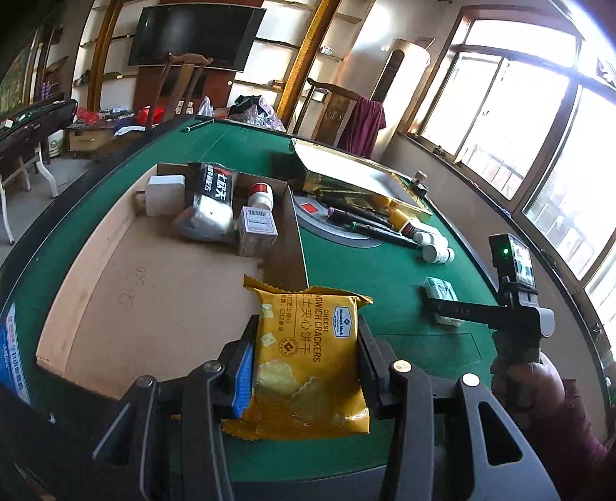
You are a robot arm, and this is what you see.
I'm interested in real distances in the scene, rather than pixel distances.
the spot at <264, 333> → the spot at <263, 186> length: 25.1 cm
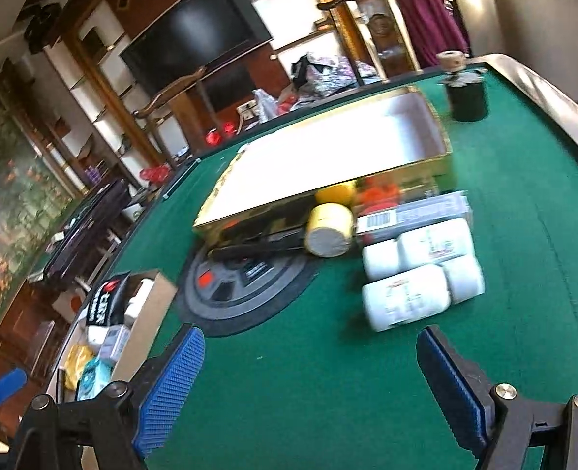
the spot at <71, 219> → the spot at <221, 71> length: 163.3 cm
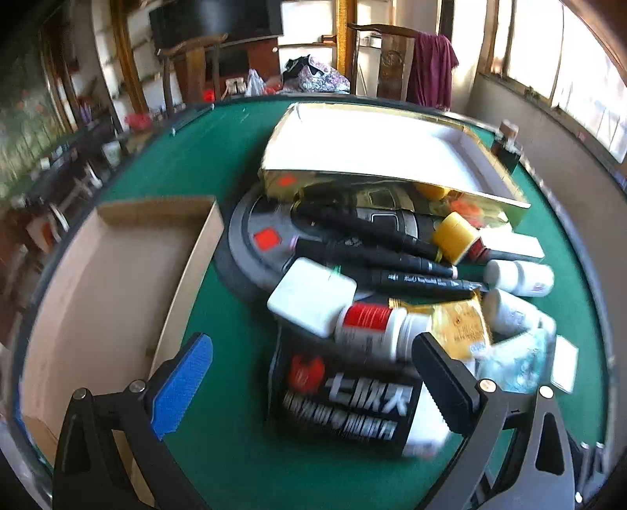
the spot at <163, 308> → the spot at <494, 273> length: 28.2 cm
